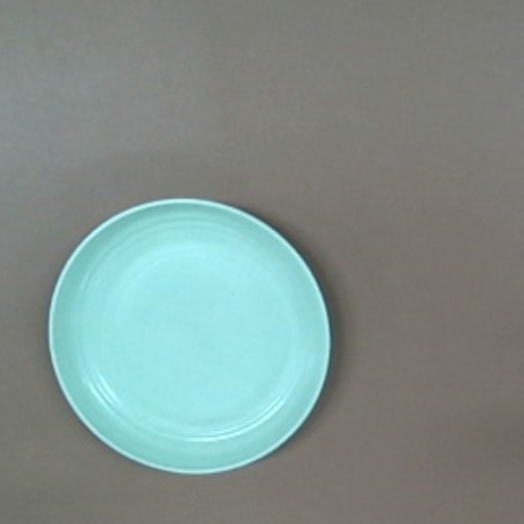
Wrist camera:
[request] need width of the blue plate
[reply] 7.8 in
